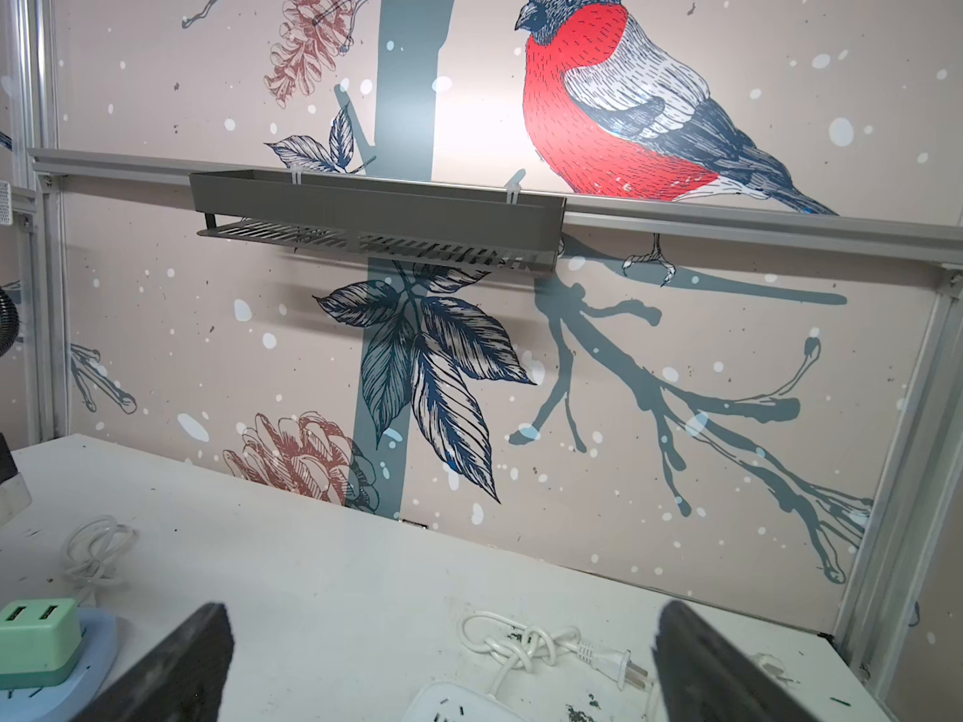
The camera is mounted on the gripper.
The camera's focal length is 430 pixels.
How should the gripper move laterally to line up with the green plug at [34, 645]: to the right or to the left?
=> Left
Retreating from the green plug at [34, 645]: gripper down or up in the image?
=> Up
